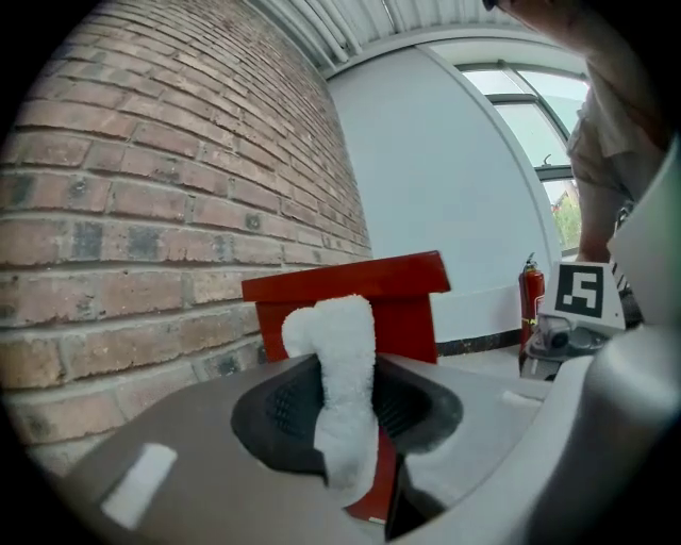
Range to the white cloth at column 342, row 394?
A. 8.3 centimeters B. 16.8 centimeters C. 11.8 centimeters D. 23.9 centimeters
A
Estimate the camera's range to the spot at pixel column 402, row 307.
A. 10.2 centimeters B. 5.1 centimeters C. 7.2 centimeters
A
How much distance separates the camera from the spot at pixel column 394, row 228?
A. 94.1 centimeters B. 153.4 centimeters
A
i need the depth for the spot at pixel column 250, row 195
A. 28.2 centimeters B. 61.2 centimeters C. 132.7 centimeters
A
The spot at pixel column 436, row 271 and the spot at pixel column 404, row 207: which one is nearer to the camera?
A. the spot at pixel column 436, row 271 B. the spot at pixel column 404, row 207
A
I need to know which is nearer the camera, the spot at pixel column 226, row 270 or the spot at pixel column 270, row 218.
A. the spot at pixel column 270, row 218 B. the spot at pixel column 226, row 270
B
